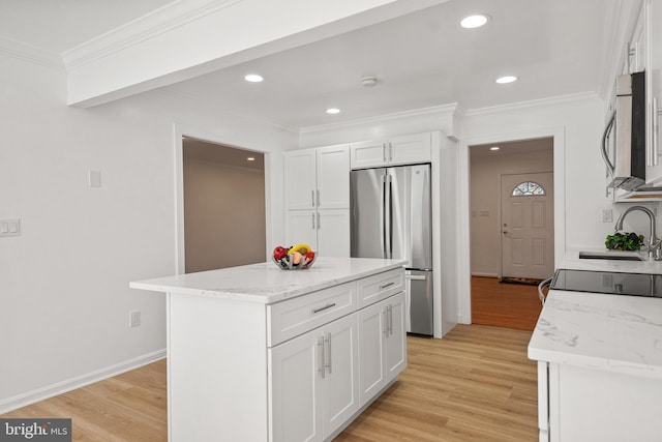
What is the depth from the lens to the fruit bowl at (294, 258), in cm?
249.2
